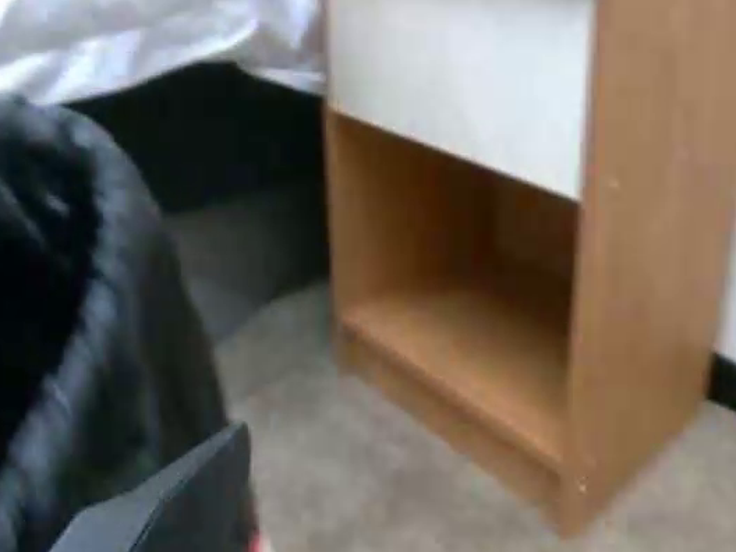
1. Estimate the distance between the camera and pixel (233, 124). In cm, please. Digits only.
86.7
2. Now determine: pixel (448, 75) or pixel (565, 370), which is farther from the camera?
pixel (565, 370)
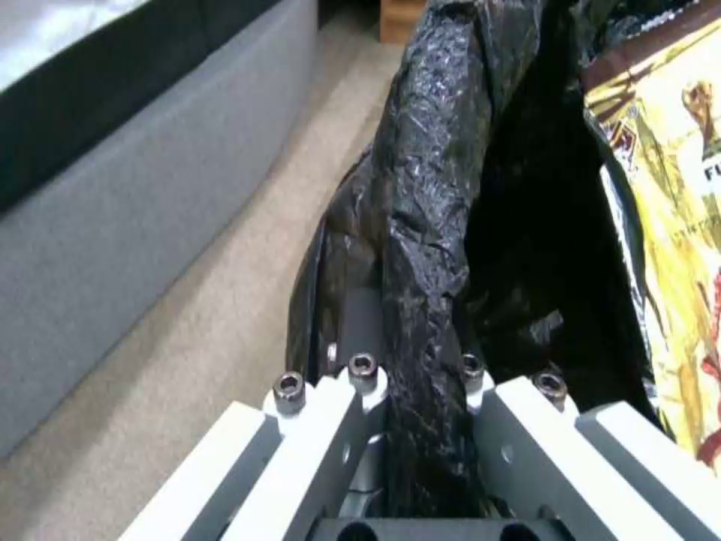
3. Estimate the distance between the camera and pixel (274, 326). In cm, please. Digits only.
49.2
4. Now determine: pixel (611, 79) or pixel (73, 234), which is farther from the camera?
pixel (73, 234)
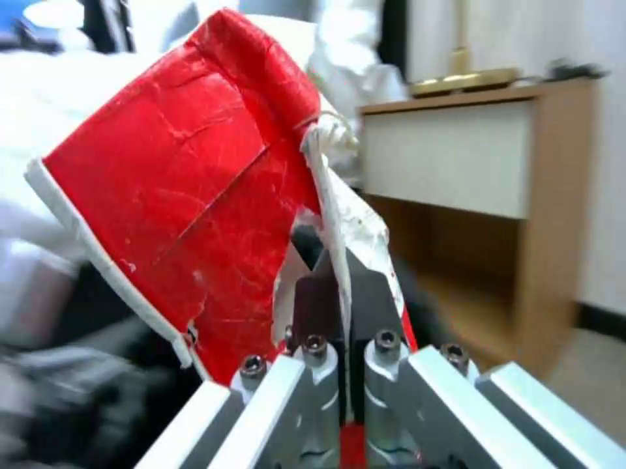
5. Estimate the distance between the camera and pixel (366, 28). In cm, please. Digits only.
92.8
6. Now determine: pixel (473, 219) or pixel (526, 164), which is farther from the camera?
pixel (473, 219)
